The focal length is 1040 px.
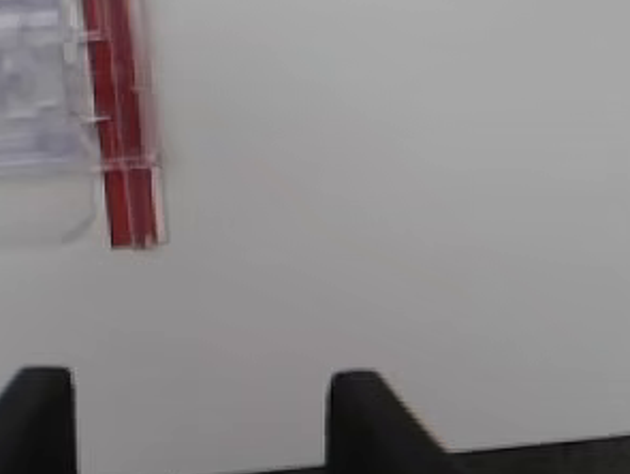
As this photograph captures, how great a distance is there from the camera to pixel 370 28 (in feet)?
0.702

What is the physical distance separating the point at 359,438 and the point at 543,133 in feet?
0.453

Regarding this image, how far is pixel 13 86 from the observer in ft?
0.671

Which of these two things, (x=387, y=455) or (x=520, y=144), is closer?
(x=387, y=455)

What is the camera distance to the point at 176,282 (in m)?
0.224

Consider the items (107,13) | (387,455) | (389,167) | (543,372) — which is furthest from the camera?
(543,372)

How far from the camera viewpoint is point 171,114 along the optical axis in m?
0.213

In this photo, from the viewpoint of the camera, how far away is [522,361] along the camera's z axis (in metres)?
0.243

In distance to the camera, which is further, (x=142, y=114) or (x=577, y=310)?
(x=577, y=310)

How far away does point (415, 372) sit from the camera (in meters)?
0.240

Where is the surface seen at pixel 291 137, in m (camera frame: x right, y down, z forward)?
(-0.005, -0.021, 0.218)

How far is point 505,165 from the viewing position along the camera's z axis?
228mm

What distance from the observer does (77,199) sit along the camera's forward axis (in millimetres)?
215

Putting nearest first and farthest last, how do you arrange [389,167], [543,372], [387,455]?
1. [387,455]
2. [389,167]
3. [543,372]

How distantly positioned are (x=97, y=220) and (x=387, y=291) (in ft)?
0.214

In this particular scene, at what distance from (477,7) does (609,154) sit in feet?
0.144

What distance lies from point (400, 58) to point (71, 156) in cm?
7.1

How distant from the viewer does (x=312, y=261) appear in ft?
0.747

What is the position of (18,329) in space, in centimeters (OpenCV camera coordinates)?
(-6.4, 2.0, 22.2)

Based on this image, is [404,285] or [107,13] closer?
[107,13]

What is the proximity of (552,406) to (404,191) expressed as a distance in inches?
2.47

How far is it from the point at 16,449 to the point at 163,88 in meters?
0.125

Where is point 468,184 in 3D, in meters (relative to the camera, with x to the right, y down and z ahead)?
(0.033, -0.011, 0.228)
